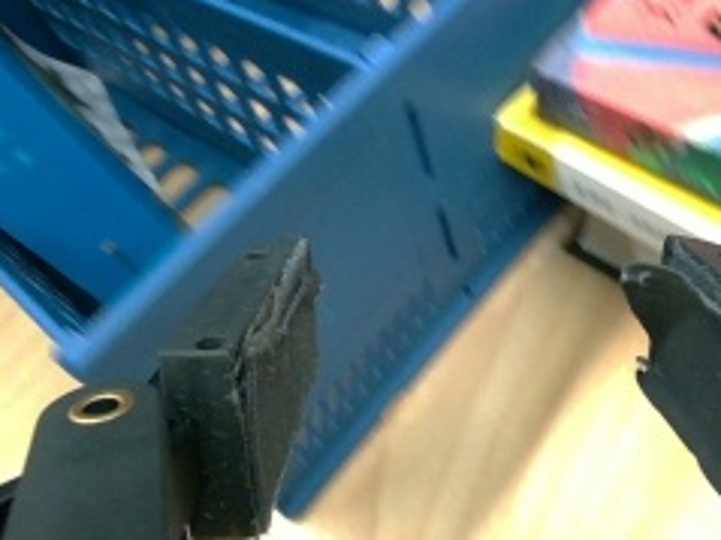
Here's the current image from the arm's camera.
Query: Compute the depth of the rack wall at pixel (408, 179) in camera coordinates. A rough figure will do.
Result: 16 cm
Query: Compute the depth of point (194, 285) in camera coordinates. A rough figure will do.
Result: 13 cm
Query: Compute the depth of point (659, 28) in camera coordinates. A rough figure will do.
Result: 15 cm
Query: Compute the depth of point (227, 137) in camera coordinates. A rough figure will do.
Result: 26 cm
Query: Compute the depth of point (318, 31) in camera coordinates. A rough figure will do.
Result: 31 cm
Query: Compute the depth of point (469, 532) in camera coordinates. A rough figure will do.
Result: 17 cm
